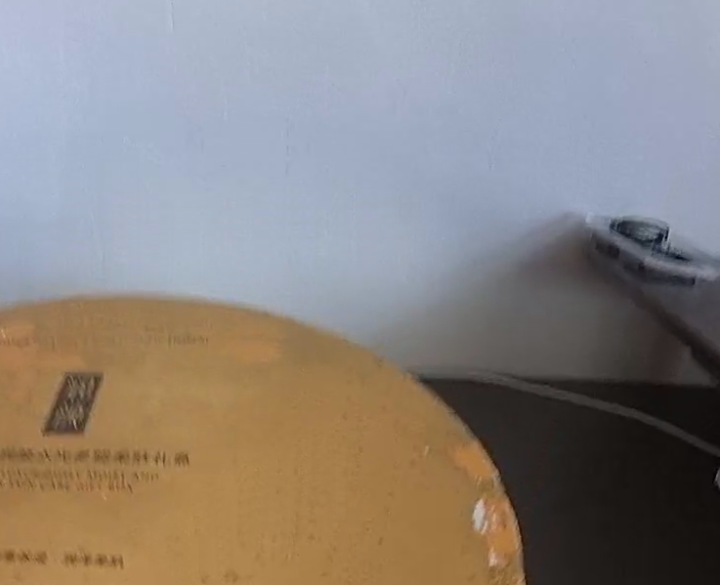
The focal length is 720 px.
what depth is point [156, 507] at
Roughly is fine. ~0.24 m
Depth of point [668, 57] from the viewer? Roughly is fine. ~0.55 m
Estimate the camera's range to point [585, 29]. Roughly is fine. ~0.54 m
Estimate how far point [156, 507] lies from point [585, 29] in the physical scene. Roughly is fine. ~0.49 m
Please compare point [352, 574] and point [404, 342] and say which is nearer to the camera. point [352, 574]
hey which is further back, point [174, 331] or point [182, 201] point [182, 201]
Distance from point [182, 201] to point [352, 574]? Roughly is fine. ~0.38 m
